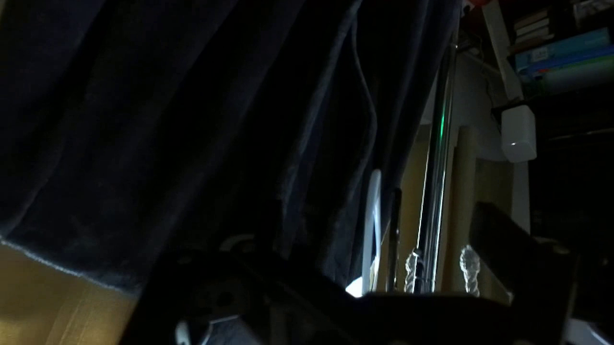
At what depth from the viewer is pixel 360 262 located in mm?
443

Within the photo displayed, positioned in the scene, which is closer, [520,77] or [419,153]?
[419,153]

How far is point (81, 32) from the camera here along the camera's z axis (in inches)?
8.51

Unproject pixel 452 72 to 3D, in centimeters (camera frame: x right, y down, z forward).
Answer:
(21.0, -14.9, 51.8)

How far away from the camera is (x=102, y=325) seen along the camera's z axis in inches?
29.15

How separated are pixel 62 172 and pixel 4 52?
0.229 feet

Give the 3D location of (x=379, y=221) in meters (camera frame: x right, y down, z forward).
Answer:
(0.093, 0.064, 0.468)

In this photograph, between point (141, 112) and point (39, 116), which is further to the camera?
point (141, 112)

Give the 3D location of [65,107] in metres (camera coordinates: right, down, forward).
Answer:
(-0.144, -0.039, 0.208)

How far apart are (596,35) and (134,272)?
5.855 ft

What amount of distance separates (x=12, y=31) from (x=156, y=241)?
0.480 feet

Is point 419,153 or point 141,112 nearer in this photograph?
point 141,112

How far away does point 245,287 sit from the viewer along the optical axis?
0.114m

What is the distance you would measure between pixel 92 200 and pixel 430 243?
351 mm

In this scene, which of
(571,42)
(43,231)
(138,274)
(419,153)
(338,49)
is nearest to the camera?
(43,231)

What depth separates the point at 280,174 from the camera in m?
0.302

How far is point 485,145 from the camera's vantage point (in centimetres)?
151.7

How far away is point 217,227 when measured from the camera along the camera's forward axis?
28.1 cm

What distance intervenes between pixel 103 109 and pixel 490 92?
188.1 centimetres

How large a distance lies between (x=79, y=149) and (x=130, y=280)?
0.090 meters

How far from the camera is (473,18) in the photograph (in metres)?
1.813

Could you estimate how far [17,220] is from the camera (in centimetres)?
18.9

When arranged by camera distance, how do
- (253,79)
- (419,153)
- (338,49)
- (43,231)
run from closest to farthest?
(43,231) → (253,79) → (338,49) → (419,153)
